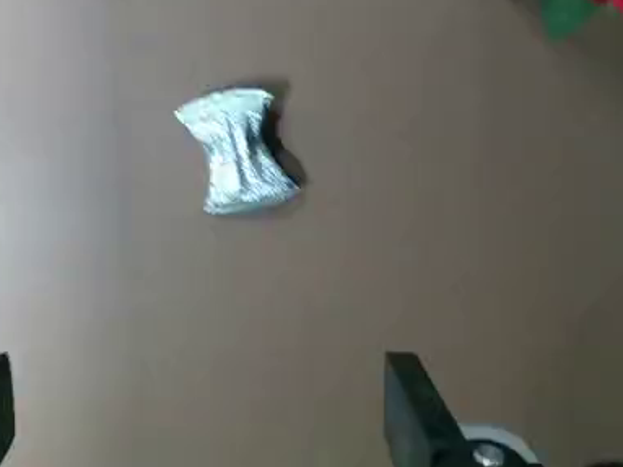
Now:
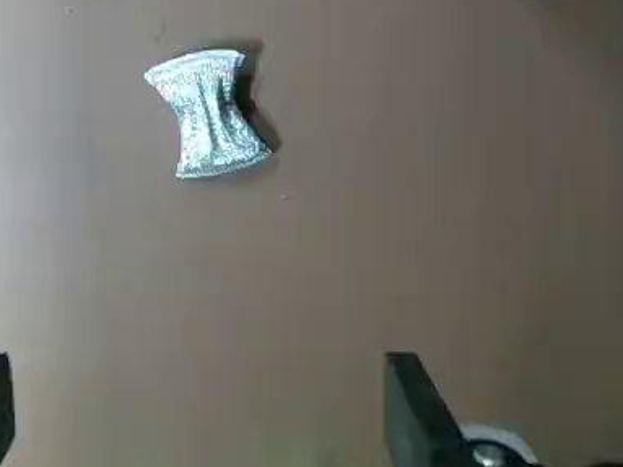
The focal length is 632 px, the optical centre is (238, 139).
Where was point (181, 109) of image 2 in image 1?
[210, 146]
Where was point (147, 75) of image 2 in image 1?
[176, 113]
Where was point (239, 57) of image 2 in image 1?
[268, 98]
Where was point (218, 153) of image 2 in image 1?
[246, 190]
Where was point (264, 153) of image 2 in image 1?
[292, 190]
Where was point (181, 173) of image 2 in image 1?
[209, 208]
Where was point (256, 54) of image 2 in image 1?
[283, 93]
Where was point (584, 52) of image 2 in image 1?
[608, 91]
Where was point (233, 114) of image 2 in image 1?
[261, 152]
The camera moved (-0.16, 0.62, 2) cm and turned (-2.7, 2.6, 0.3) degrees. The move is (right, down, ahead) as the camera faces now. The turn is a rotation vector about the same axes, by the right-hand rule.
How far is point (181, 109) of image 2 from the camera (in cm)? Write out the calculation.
Same point in image 1: (210, 146)
Lens distortion: small
Corrected for the turn = (210, 146) rotated by (2.7, -2.6, -0.3) degrees = (181, 116)
Parallax in y = 116 - 109 = 7 px, too small to triangulate
Depth: about 60.4 cm
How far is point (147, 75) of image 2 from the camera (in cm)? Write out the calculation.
Same point in image 1: (176, 113)
Lens distortion: small
Corrected for the turn = (176, 113) rotated by (2.7, -2.6, -0.3) degrees = (146, 83)
Parallax in y = 83 - 75 = 8 px, too small to triangulate
Depth: about 61.6 cm
